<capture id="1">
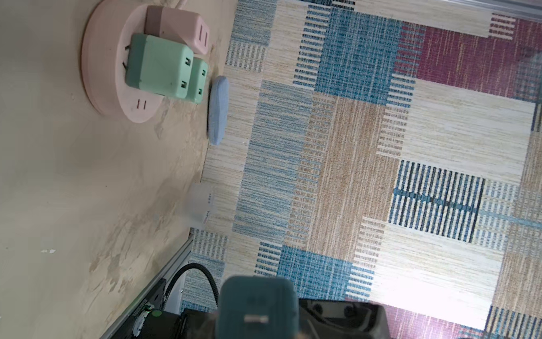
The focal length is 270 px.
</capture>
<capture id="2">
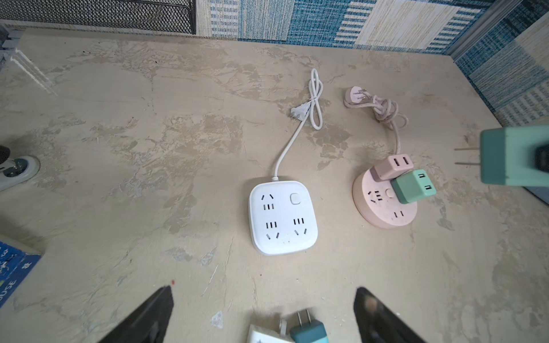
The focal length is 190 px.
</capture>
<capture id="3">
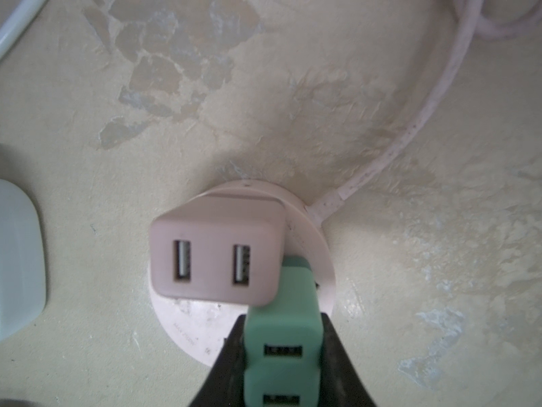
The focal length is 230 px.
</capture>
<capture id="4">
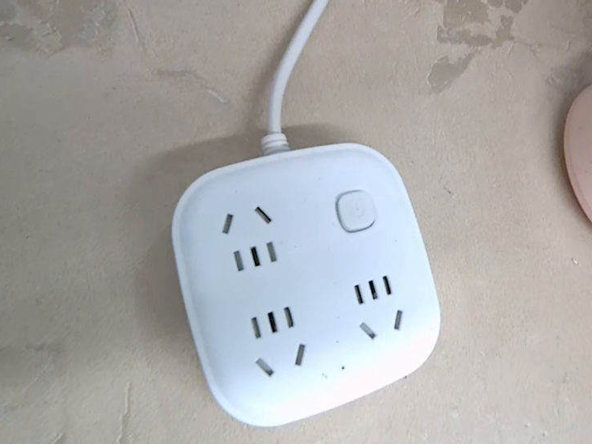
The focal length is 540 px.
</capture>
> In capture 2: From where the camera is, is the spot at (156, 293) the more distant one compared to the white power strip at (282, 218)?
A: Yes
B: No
B
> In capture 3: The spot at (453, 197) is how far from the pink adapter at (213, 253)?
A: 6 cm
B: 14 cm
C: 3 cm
B
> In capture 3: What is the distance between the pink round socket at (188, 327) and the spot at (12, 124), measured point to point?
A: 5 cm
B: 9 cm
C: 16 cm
C
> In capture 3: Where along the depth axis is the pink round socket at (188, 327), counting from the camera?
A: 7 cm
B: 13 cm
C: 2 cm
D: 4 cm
B
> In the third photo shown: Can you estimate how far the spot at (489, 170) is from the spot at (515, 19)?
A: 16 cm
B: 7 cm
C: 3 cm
B
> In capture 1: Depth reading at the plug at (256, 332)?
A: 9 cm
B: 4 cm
A
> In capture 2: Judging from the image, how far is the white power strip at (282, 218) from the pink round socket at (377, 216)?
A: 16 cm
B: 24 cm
A
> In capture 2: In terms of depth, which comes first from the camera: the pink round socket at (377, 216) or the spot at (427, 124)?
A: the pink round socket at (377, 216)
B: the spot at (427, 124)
A
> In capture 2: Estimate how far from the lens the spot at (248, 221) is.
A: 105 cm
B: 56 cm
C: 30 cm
C
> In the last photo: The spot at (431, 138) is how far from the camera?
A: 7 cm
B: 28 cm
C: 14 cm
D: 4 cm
B
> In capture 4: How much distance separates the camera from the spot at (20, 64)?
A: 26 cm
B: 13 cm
A
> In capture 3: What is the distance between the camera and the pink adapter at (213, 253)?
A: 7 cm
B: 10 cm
A
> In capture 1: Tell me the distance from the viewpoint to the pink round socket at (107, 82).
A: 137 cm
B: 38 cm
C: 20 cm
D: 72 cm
C
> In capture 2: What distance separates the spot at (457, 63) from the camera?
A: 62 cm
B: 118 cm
A
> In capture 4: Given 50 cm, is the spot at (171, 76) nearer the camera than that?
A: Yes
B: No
A
